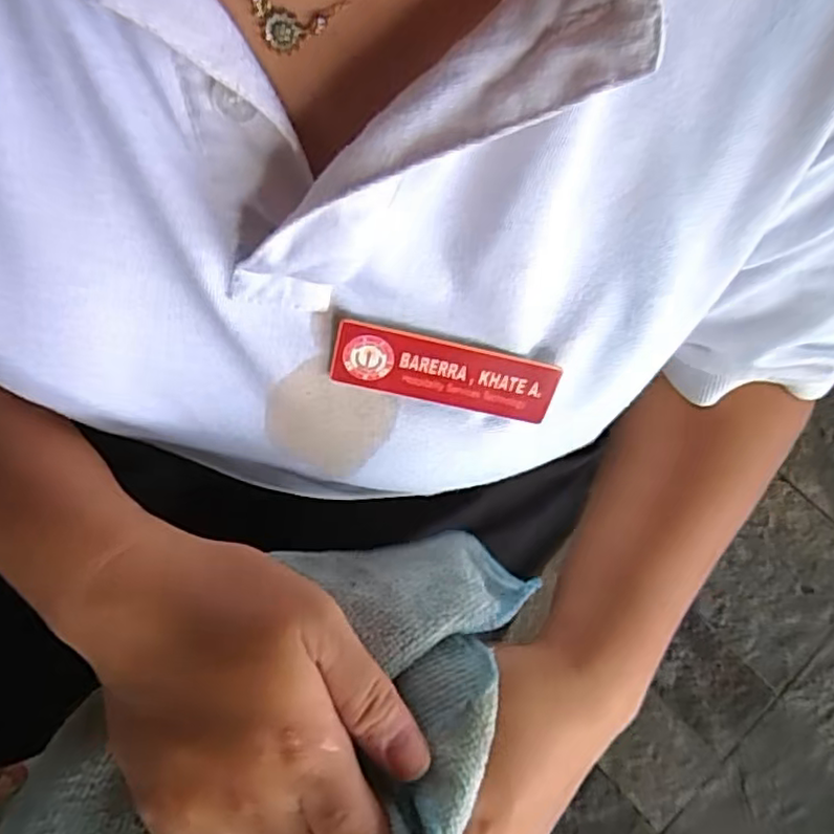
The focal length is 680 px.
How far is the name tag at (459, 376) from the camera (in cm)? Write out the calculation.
Edge pixels: (333, 346), (554, 395)
Real size ≈ 7.0 cm
Apparent size = sqrt((554 - 333)^2 + (395 - 346)^2) = 226 px
Distance from the camera = focal length * real size / apparent size = 680 * 7.0 / 226 = 21.1 cm
